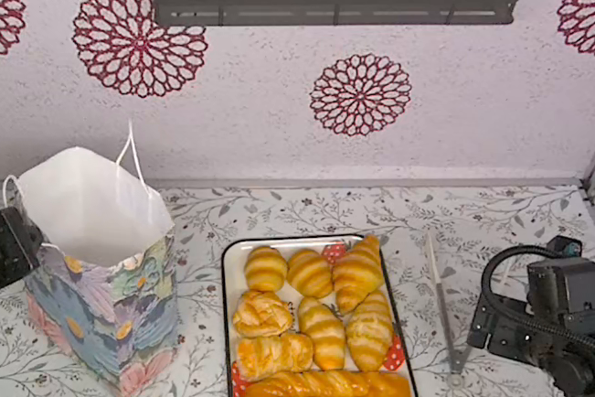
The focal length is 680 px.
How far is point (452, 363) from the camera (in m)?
0.988
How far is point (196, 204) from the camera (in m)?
1.219
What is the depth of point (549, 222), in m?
1.194
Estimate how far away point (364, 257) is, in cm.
107.6
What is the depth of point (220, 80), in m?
1.122
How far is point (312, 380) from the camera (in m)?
0.948
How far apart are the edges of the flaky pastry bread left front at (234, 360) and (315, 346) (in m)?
0.116
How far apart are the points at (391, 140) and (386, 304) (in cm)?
33.1
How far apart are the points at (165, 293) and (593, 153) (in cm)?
85.4
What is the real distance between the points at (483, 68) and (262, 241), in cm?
45.9
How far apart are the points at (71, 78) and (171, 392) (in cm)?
53.2
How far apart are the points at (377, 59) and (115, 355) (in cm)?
62.4
